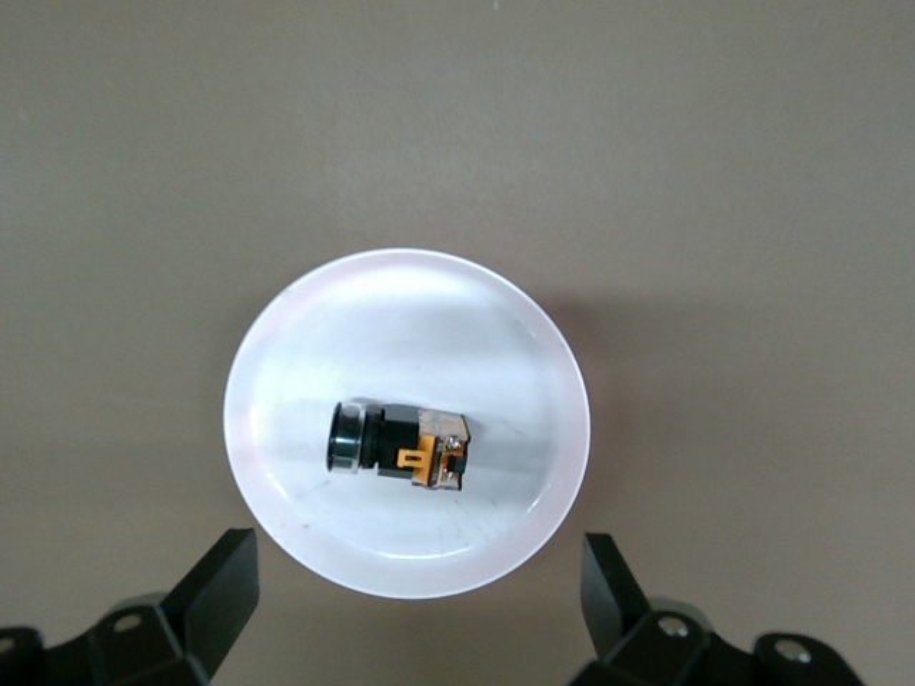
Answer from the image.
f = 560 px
> State which side of the image the pink plate at (286, 386) should be moved toward to align with the gripper.
Right
> Looking at the image, are the gripper's fingertips to the left or to the right of the orange switch at (401, 443)?
Right
